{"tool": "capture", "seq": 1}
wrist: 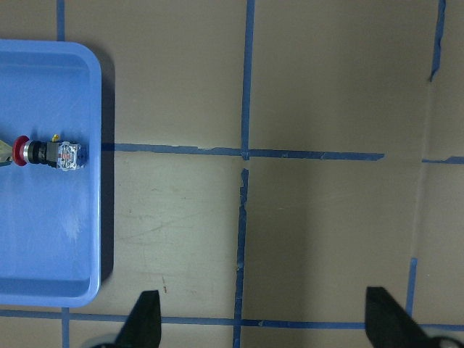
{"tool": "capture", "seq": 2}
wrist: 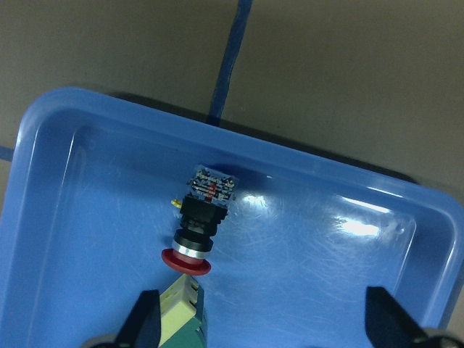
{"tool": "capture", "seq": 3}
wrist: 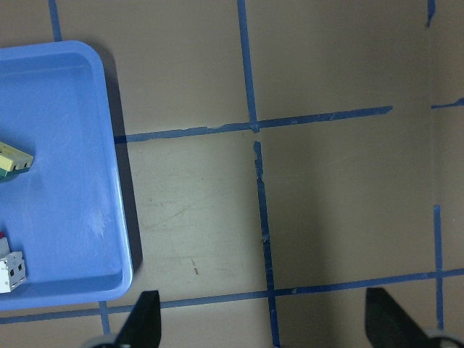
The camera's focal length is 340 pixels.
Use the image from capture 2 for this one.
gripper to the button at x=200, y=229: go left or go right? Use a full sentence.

In the photo, the button at x=200, y=229 is found to the left of the gripper.

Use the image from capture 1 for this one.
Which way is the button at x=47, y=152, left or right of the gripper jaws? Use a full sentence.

In the photo, the button at x=47, y=152 is found to the left of the gripper.

